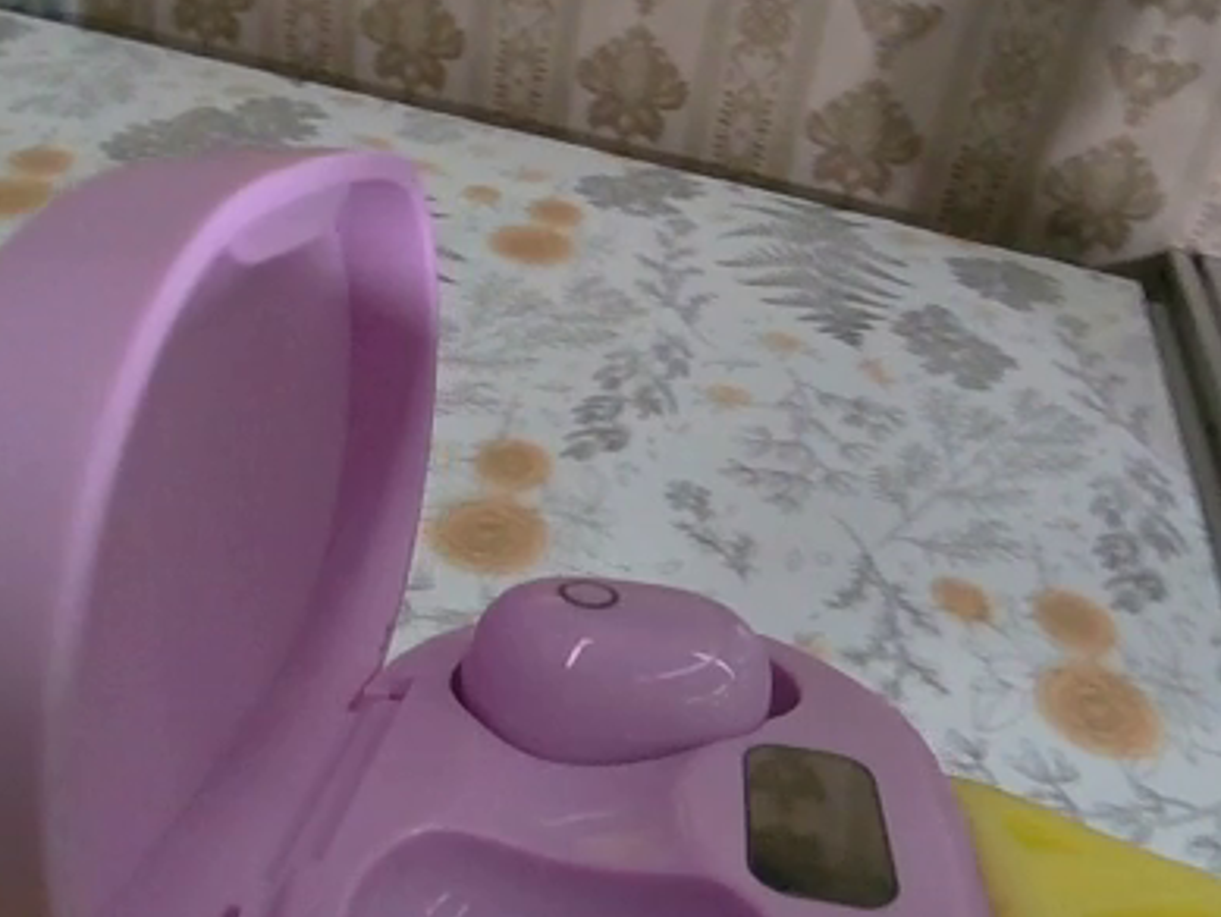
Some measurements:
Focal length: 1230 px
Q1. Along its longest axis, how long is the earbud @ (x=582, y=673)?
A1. roughly 2.0 centimeters

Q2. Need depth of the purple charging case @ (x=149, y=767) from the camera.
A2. roughly 6.4 centimeters

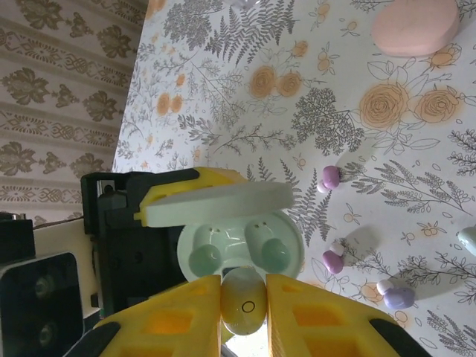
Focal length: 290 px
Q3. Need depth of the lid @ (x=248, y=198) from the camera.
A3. roughly 9.5 centimeters

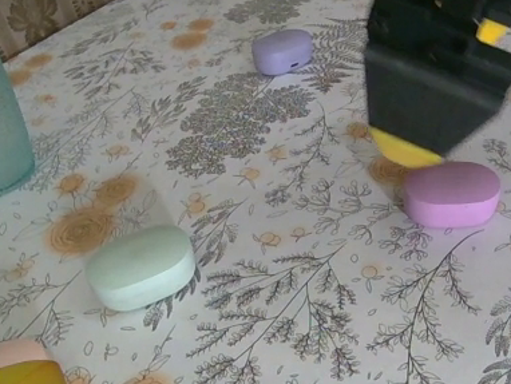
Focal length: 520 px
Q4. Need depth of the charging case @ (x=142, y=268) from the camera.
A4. roughly 28.5 centimeters

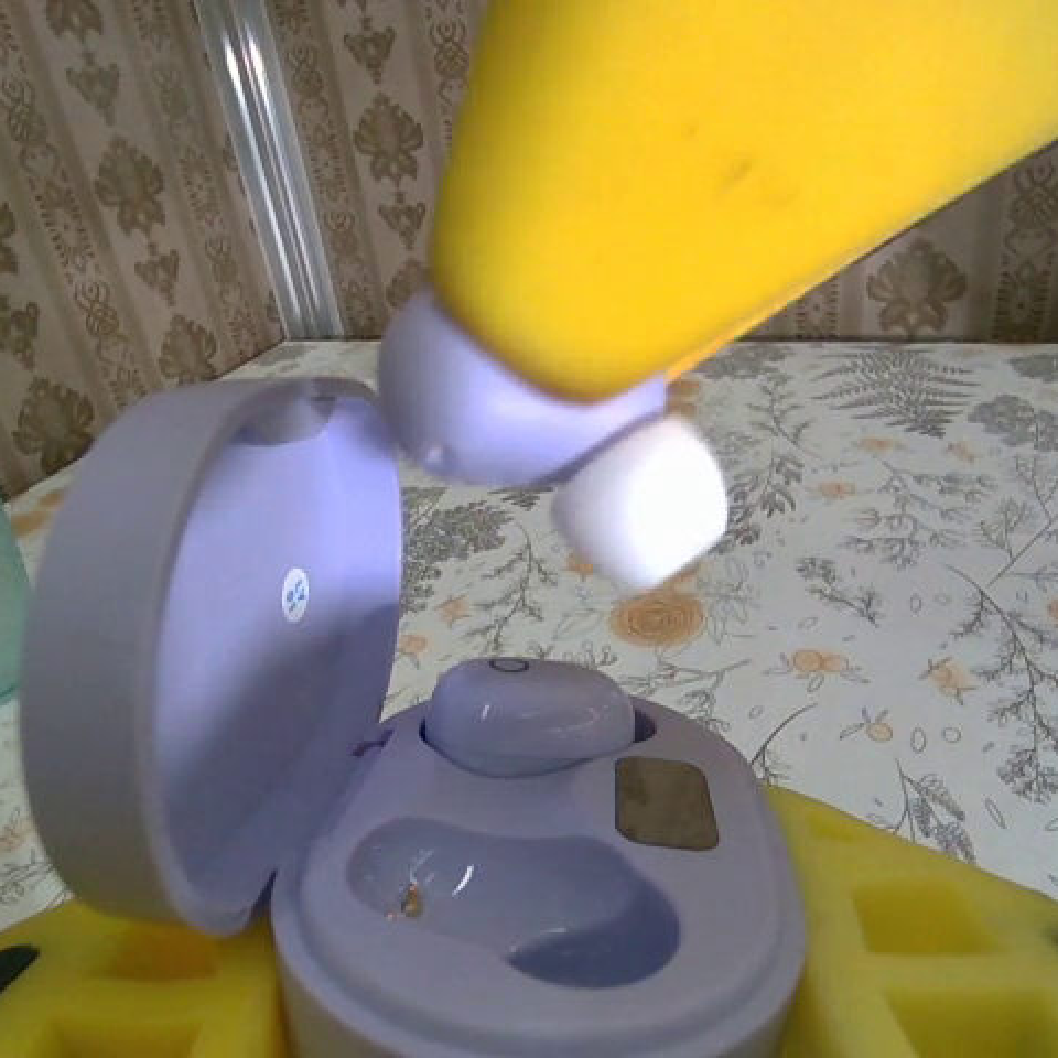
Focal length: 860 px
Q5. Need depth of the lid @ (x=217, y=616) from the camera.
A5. roughly 6.9 centimeters

